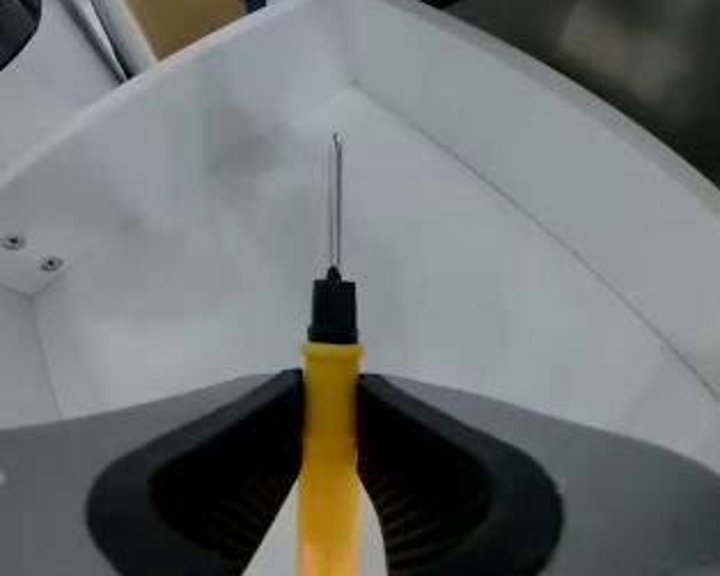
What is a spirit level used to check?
It is used to check whether a surface is perfectly horizontal or vertical.
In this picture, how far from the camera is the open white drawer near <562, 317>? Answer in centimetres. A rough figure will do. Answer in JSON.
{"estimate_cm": 17}
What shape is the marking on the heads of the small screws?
A cross shape
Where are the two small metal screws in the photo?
They are set into the white surface at the left side of the open container.
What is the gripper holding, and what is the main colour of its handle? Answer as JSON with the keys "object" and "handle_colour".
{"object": "screwdriver", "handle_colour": "yellow"}
